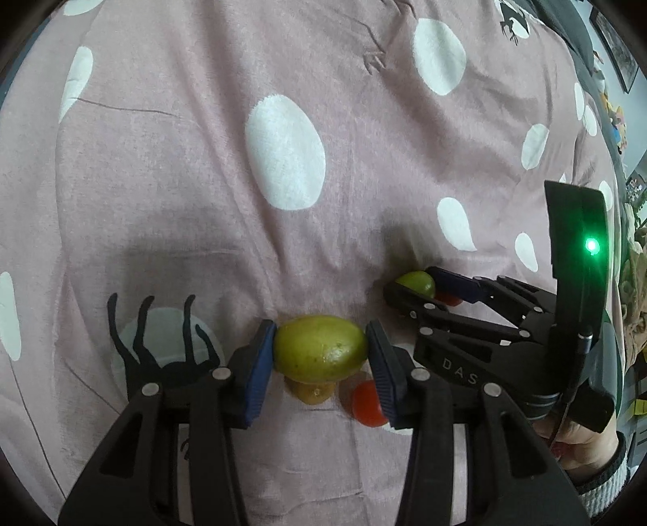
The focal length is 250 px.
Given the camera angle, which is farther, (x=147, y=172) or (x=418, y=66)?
(x=418, y=66)

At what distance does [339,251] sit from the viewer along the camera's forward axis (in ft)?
0.55

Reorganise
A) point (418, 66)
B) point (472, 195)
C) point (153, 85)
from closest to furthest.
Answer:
point (153, 85) → point (418, 66) → point (472, 195)

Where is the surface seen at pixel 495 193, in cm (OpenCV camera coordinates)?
(22.0, -9.1, 25.3)

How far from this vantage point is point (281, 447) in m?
0.11

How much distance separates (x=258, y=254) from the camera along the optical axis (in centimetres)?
13.5

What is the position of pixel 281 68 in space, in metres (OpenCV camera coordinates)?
(-0.027, -0.124, 0.119)

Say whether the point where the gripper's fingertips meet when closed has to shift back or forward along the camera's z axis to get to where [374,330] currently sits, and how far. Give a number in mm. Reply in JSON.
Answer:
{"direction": "back", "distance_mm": 24}

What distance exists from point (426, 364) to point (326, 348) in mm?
53

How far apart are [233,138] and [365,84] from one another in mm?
113

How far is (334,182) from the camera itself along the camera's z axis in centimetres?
16.1

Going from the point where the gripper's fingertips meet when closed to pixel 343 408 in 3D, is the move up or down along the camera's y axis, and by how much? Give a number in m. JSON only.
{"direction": "down", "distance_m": 0.057}

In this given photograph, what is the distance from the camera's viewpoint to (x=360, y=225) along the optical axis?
172mm

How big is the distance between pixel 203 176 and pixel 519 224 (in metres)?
0.42

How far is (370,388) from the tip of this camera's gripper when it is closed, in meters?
0.05

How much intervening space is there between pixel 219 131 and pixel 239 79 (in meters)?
0.04

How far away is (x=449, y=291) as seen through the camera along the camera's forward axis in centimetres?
18.5

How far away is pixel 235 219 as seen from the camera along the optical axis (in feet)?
0.40

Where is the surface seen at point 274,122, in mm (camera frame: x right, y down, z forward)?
(-29, -82, 124)

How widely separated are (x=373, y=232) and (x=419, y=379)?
0.400 feet

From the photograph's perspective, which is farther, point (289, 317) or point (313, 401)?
point (289, 317)

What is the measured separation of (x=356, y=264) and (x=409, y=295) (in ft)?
0.14

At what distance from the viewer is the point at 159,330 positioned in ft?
0.34

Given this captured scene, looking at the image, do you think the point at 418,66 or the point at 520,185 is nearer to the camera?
the point at 418,66

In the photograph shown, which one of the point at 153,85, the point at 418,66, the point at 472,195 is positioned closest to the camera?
the point at 153,85

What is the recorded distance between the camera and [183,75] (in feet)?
0.32

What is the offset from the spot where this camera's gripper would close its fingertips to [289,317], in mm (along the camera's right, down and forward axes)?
(-23, 1, 32)
